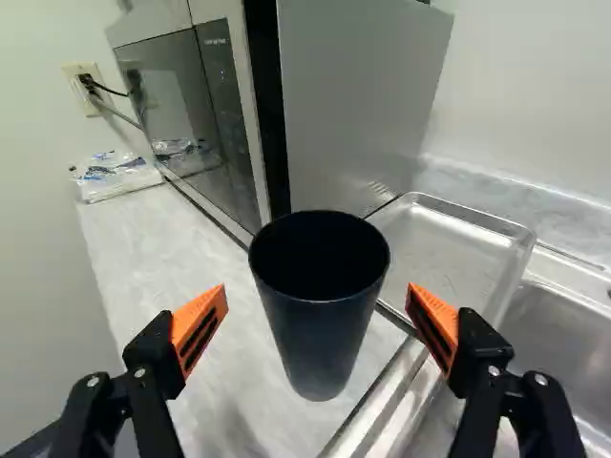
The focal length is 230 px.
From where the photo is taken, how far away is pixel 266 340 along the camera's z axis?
0.884ft

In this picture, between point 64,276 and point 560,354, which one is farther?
point 64,276

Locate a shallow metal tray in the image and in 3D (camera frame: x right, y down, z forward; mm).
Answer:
(450, 253), at (230, 25, 385)

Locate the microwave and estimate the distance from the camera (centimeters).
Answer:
(363, 94), 27.1 centimeters

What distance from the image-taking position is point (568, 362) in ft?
1.083

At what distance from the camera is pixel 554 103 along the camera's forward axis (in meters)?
0.344

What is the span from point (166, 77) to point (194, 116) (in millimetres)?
73

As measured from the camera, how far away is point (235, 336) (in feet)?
0.896

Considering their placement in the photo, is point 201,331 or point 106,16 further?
point 106,16

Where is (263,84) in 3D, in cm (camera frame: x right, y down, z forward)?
(-4.1, -12.5, 18.4)

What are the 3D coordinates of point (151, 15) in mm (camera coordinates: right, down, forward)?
(-184, -252, 247)

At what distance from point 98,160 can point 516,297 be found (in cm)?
96.5

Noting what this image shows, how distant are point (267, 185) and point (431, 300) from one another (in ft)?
0.581

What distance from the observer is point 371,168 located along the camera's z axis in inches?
14.19

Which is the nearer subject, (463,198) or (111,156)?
(463,198)

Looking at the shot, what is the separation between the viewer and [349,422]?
0.205m

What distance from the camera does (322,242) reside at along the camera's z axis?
190 millimetres

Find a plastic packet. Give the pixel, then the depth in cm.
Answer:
(115, 176), 56.7 cm

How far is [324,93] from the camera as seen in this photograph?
23.0 centimetres

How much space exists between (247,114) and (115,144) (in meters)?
0.657

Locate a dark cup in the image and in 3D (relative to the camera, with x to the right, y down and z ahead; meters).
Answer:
(321, 335), at (0.004, 0.056, 0.132)
